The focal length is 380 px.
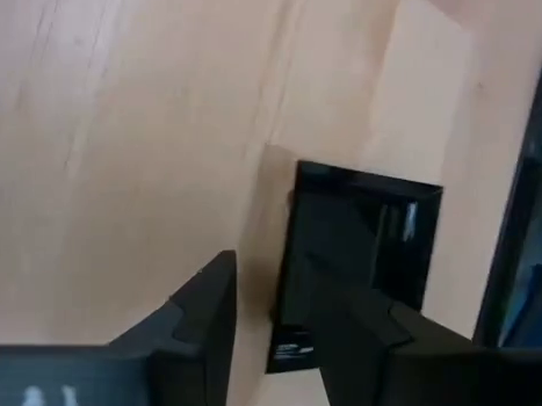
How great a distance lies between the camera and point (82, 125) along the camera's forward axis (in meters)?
0.091

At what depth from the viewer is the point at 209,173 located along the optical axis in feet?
0.357

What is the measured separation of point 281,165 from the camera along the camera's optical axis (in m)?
0.115

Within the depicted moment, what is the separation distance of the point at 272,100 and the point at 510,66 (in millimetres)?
121

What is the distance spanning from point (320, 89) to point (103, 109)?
0.221 feet

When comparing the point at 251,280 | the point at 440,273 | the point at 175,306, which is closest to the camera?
the point at 175,306

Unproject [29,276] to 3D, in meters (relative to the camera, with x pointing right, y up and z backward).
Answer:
(-0.058, -0.018, -0.086)

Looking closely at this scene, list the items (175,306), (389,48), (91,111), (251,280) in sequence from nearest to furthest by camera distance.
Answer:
(175,306) → (91,111) → (251,280) → (389,48)

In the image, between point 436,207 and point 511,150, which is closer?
point 436,207

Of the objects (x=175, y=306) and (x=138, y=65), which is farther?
(x=138, y=65)

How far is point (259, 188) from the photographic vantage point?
0.114 m

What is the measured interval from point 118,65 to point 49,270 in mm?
54

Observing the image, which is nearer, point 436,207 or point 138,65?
point 138,65

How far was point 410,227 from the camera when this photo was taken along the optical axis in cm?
14.6

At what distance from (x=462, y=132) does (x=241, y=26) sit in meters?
0.102

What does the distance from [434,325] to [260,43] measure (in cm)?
8.7

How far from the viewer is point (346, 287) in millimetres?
82

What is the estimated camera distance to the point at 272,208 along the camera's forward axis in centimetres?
11.6

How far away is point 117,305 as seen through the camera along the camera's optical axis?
0.332ft

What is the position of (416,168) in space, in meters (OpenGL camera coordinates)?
(0.054, 0.013, -0.144)

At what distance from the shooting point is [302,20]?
0.118 meters

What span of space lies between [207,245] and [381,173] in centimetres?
6.6

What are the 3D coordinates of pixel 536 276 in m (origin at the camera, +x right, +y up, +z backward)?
(0.130, -0.036, -0.193)
